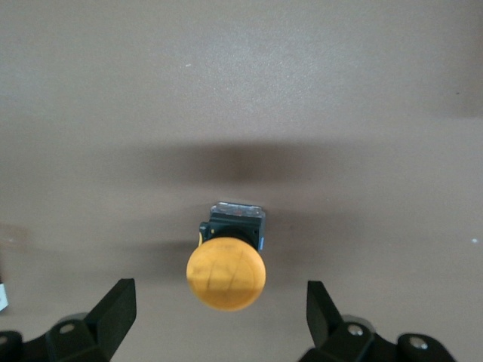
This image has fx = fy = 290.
Width-wise, the yellow button comes in at 1.5 inches.
